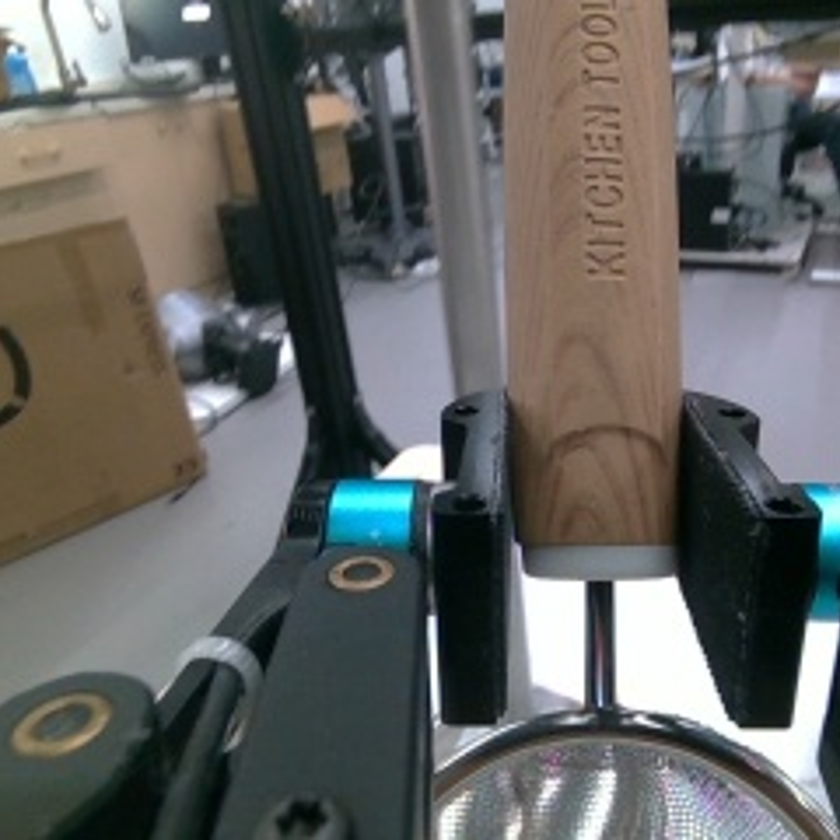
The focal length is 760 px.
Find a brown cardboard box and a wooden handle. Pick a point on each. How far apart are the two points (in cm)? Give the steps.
Brown cardboard box: pixel (15, 337), depth ≈ 152.2 cm
Wooden handle: pixel (586, 96), depth ≈ 10.2 cm
Offset in the image plane ≈ 102.6 cm
Depth offset = 152.2 − 10.2 = 142.0 cm
Total distance = √(offset in the image plane² + depth offset²) = √(102.6² + 142.0²) = 175.2 cm
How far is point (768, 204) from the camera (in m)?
3.223
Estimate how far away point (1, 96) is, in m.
2.455
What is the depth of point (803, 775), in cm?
37.8
